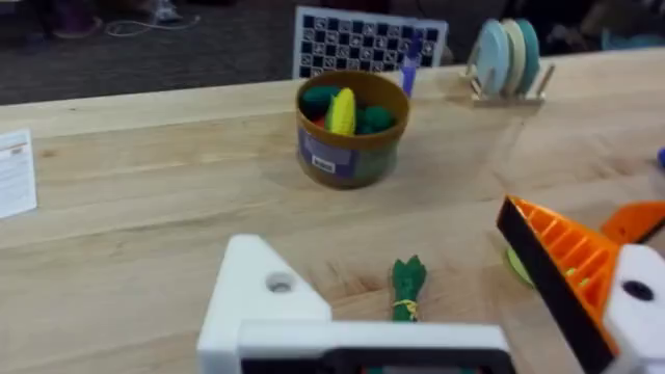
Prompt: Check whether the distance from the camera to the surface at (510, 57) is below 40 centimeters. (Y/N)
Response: N.

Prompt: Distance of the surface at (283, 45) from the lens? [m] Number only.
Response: 2.635

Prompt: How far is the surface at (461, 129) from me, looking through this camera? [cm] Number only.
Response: 59.4

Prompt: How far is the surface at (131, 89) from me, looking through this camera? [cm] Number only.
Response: 220.0

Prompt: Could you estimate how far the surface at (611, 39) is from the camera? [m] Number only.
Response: 2.139

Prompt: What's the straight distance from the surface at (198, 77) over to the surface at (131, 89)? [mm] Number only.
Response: 387

